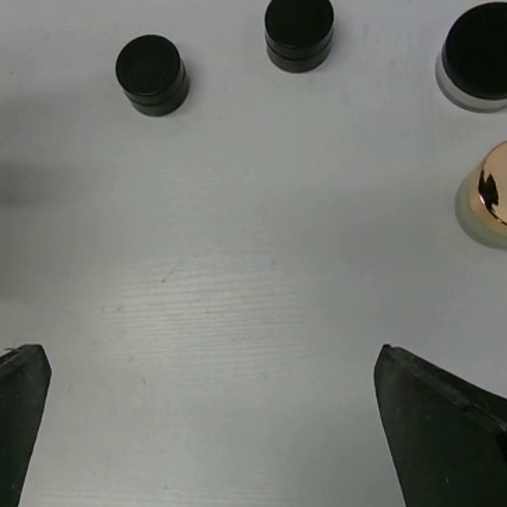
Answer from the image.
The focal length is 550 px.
**For a robot that picked up the wide black-lid jar, which way would it carry it to reach the case at [151, 74], left or right in the frame?**
left

**Would a 100mm advance of the gripper push its fingertips past the spot where they're even with the case at [151, 74]? Answer yes or no.**
no

